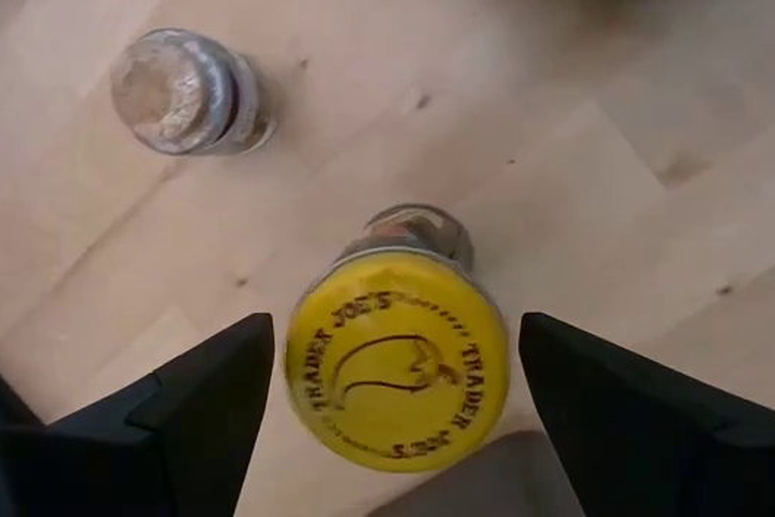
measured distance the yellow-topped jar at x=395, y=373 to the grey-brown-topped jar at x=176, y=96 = 105 mm
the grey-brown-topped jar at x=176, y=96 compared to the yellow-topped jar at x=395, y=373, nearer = the yellow-topped jar
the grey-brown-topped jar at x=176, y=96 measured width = 50 mm
